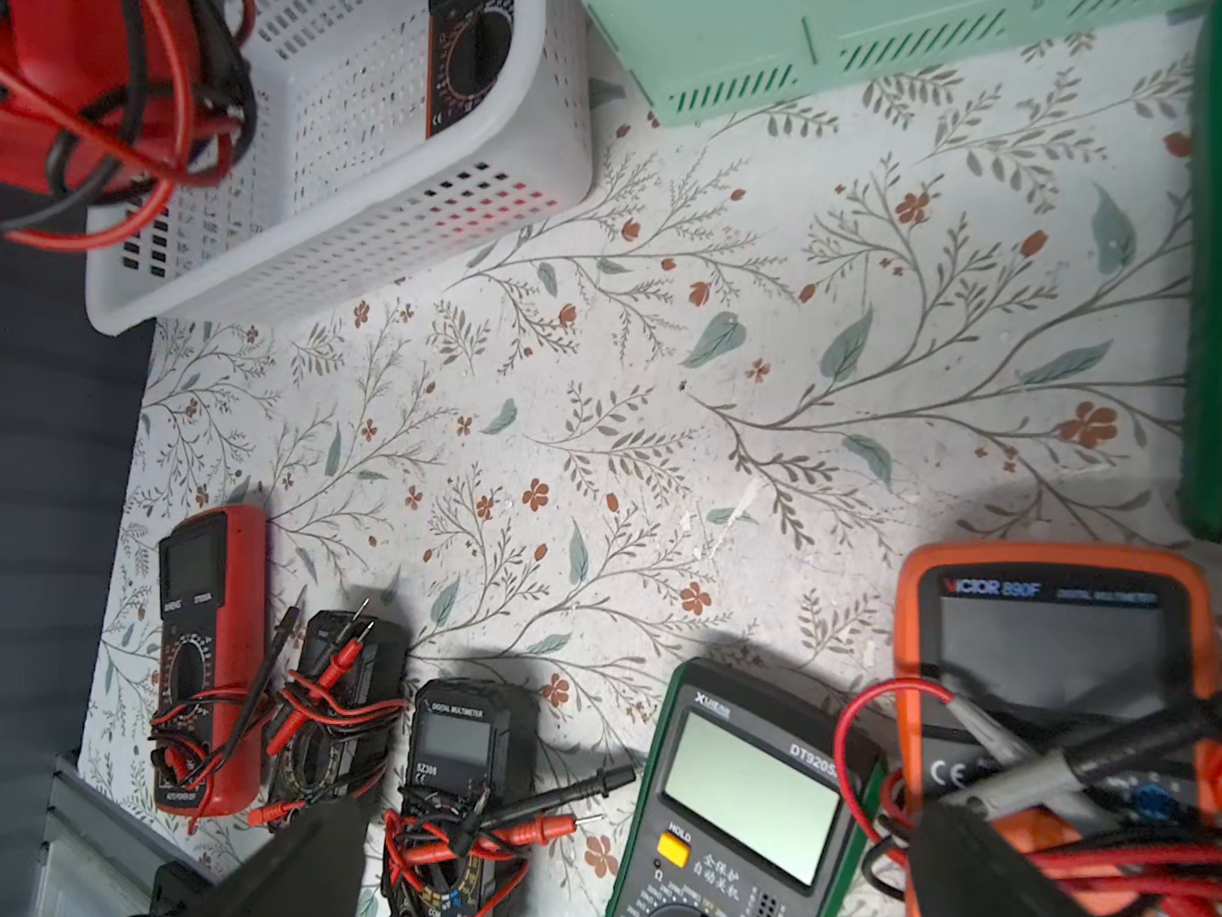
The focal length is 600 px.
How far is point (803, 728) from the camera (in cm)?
23.4
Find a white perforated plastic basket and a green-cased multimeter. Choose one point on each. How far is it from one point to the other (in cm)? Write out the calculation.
White perforated plastic basket: pixel (353, 200), depth ≈ 26.7 cm
Green-cased multimeter: pixel (742, 841), depth ≈ 23.5 cm
Offset in the image plane ≈ 30.3 cm
Depth offset = 26.7 − 23.5 = 3.2 cm
Straight-line distance = √(offset in the image plane² + depth offset²) = √(30.3² + 3.2²) = 30.5 cm
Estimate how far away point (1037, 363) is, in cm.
23.1
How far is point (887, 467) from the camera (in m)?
0.252
